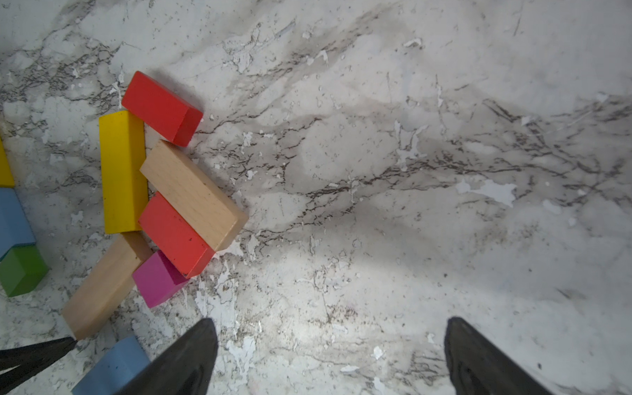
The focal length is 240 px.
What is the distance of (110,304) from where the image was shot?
200 millimetres

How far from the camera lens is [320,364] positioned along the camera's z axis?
0.534ft

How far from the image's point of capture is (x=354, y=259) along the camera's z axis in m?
0.160

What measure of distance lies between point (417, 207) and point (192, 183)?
0.524 feet

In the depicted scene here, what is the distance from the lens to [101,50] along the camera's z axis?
0.737 ft

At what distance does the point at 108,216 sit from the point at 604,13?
359 mm

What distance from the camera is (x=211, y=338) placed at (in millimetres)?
96

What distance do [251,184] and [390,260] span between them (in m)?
0.113

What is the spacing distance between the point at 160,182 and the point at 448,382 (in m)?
0.237

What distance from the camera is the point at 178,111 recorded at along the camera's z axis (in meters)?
0.183

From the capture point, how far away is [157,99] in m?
0.189

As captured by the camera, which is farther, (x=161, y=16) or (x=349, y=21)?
(x=161, y=16)

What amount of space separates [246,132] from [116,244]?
13.6cm

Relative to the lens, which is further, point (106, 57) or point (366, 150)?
point (106, 57)

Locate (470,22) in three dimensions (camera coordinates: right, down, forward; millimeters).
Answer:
(99, -103, 148)

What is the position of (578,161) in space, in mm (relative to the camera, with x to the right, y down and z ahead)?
(151, -19, 130)

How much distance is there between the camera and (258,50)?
0.606 feet

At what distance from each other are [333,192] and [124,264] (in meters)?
0.175

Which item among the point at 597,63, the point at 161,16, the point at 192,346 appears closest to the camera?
the point at 192,346

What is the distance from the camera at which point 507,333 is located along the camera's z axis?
0.136 metres

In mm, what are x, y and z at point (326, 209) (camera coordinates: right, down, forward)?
(8, 8, 166)

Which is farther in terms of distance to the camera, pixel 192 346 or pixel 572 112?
pixel 572 112

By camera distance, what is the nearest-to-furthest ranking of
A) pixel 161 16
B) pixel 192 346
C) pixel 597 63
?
1. pixel 192 346
2. pixel 597 63
3. pixel 161 16
